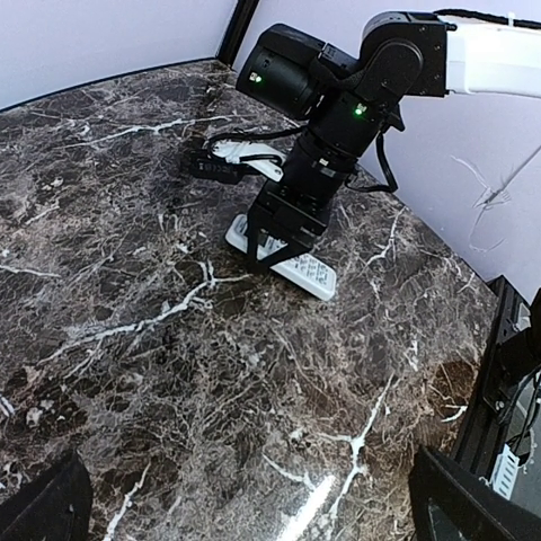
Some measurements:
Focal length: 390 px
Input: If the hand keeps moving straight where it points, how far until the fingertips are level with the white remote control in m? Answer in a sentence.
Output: For the fingertips to be even with the white remote control, the arm must advance 0.315 meters.
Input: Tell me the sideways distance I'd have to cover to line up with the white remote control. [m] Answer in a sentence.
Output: The left/right gap between the gripper fingers and the white remote control measures 0.063 meters to the right.
